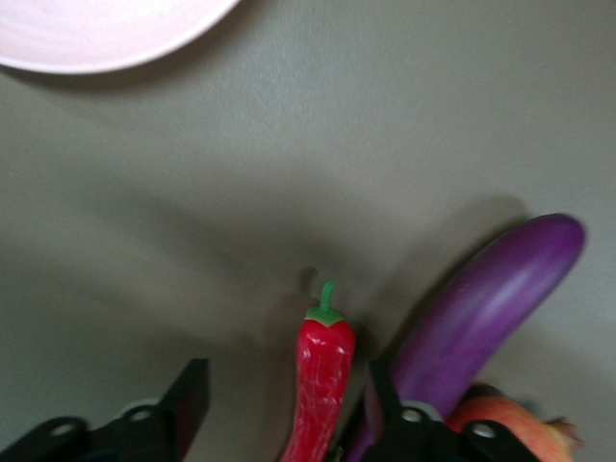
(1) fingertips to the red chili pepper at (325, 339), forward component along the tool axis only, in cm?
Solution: 3.2 cm
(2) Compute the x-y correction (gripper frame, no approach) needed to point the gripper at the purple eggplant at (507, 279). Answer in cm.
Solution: 11.0 cm right, then 3.7 cm up
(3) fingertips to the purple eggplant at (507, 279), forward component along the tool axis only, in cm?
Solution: 2.8 cm
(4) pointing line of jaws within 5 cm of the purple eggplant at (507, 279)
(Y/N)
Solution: N
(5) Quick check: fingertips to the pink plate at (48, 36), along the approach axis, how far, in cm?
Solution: 0.5 cm
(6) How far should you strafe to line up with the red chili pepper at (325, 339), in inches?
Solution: 0.7 in right
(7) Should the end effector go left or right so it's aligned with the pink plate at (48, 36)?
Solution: left
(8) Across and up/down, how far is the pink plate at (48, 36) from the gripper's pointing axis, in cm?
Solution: 10.1 cm left, then 14.7 cm up
